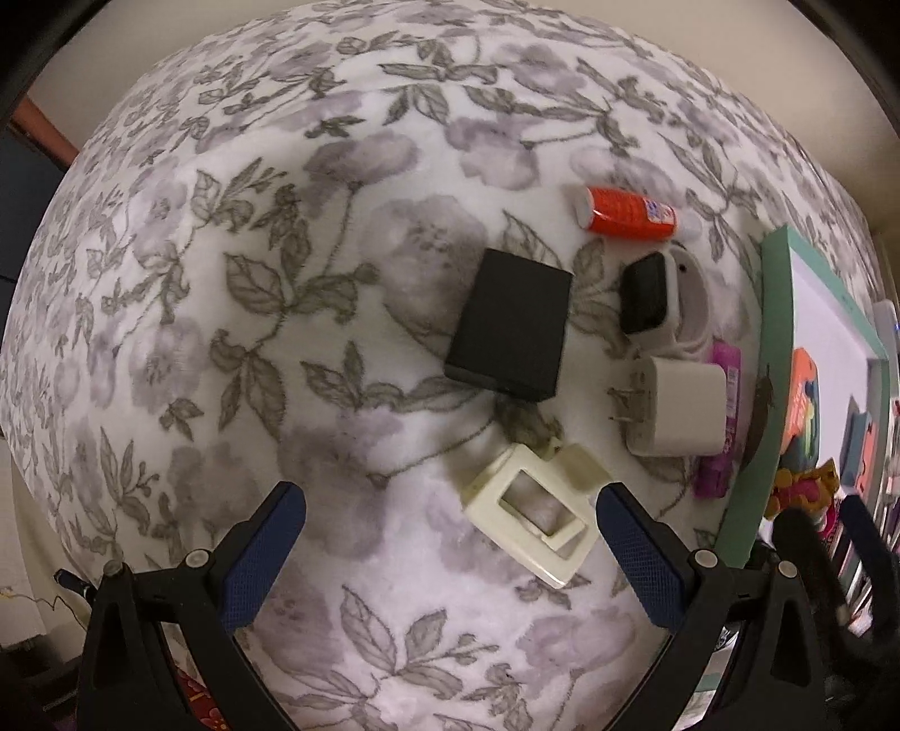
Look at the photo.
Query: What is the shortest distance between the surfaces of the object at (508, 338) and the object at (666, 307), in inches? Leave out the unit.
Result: 1.3
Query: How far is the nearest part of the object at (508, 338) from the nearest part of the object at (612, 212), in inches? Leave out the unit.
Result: 1.5
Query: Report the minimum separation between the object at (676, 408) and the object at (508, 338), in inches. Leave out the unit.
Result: 1.5
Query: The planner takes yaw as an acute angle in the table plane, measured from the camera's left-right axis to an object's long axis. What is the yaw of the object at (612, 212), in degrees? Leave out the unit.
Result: 1
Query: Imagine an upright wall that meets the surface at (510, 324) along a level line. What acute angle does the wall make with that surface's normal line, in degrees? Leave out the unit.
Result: 4
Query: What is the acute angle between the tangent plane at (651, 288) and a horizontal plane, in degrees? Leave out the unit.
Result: 74
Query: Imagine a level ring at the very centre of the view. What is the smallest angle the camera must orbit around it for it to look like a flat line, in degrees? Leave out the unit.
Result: 81
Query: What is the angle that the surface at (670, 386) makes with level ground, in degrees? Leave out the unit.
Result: 1
